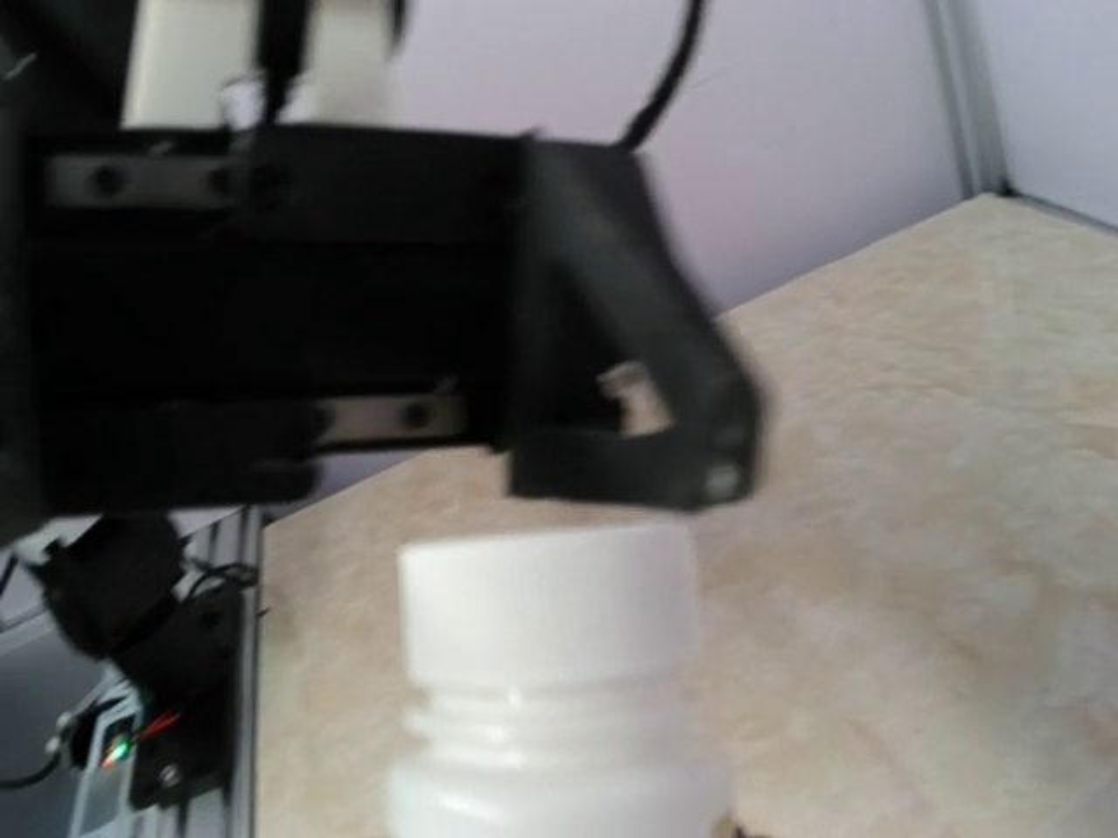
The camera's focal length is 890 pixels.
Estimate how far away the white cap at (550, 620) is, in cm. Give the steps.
True span ≈ 1.3 cm
Endpoints: (544, 532), (555, 687)
Span in pixels = sqrt((555 - 544)^2 + (687 - 532)^2) = 155 px
Depth = focal length * true span / span in pixels = 890 * 1.3 / 155 = 7.5 cm
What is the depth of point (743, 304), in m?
0.74
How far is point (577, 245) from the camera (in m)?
0.14
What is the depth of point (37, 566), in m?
0.45
